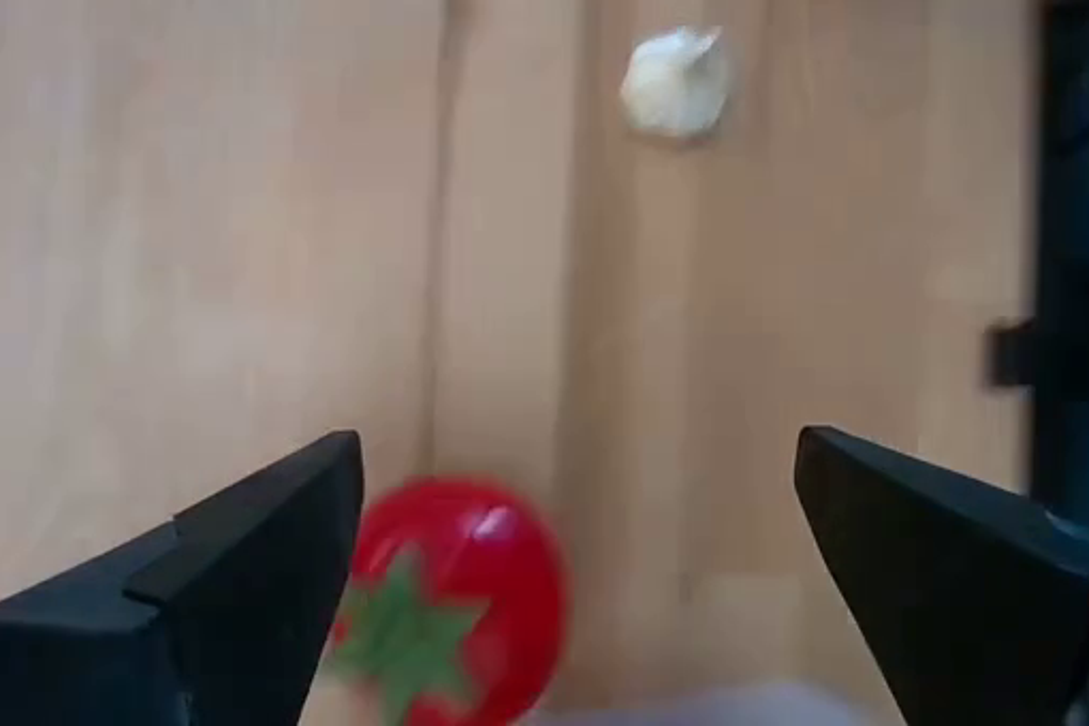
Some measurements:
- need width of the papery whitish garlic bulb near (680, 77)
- approximately 3.7 centimetres
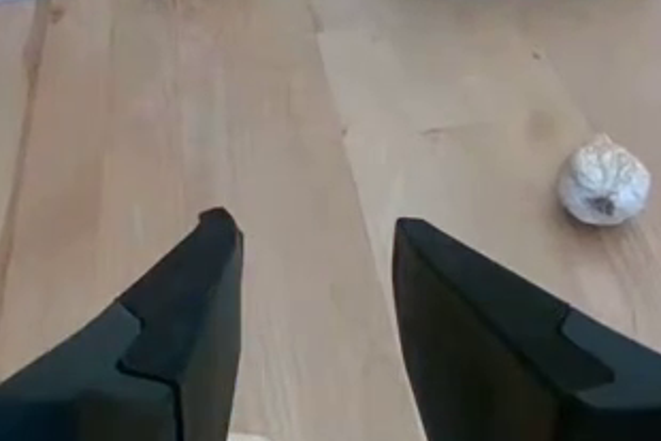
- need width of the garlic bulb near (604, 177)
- approximately 3.8 centimetres
